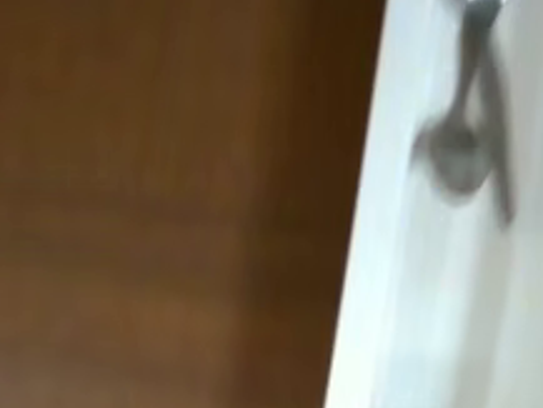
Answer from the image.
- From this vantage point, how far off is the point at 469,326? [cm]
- Its depth is about 36.5 cm.
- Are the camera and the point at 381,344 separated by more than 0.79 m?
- No.
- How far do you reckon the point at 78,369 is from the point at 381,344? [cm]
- Best guess: 13.9 cm.
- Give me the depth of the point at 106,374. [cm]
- Roughly 36.8 cm from the viewpoint.
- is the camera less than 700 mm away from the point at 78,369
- Yes.
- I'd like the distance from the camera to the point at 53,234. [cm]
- About 36.9 cm.
